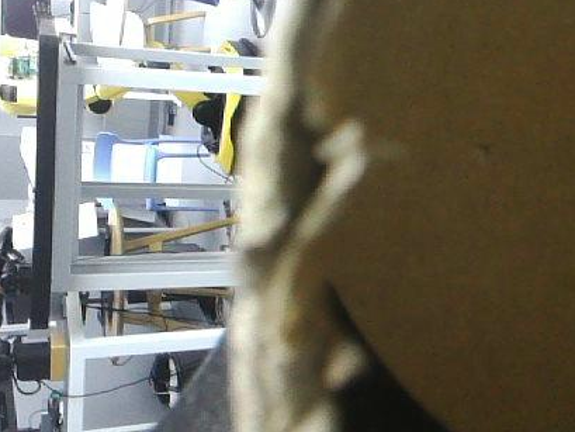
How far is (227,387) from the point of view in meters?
0.086

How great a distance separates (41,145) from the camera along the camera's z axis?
6.201 ft

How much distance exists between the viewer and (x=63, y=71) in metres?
1.823

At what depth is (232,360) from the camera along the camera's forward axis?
0.301 ft
